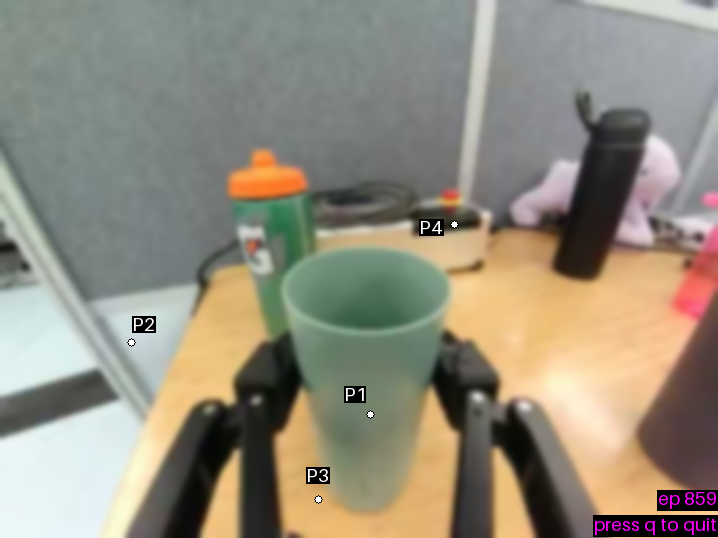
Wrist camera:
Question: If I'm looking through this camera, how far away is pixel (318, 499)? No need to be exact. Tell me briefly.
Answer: Roughly 199 mm from the viewpoint.

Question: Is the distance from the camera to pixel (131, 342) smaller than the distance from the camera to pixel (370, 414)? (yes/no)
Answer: No.

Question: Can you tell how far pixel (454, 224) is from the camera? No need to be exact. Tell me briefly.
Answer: 434 mm or so.

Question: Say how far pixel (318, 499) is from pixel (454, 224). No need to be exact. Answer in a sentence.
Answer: I'd say 390 mm.

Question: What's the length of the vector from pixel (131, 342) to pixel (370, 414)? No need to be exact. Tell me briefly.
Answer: Around 717 mm, point to point.

